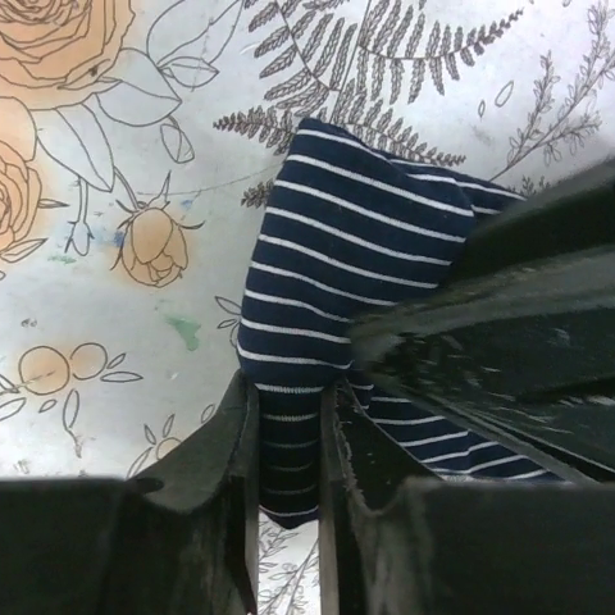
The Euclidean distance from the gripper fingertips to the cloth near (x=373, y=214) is 4.9 centimetres.
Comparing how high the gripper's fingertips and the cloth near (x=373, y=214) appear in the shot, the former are lower.
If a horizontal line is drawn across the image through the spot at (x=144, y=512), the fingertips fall above it.
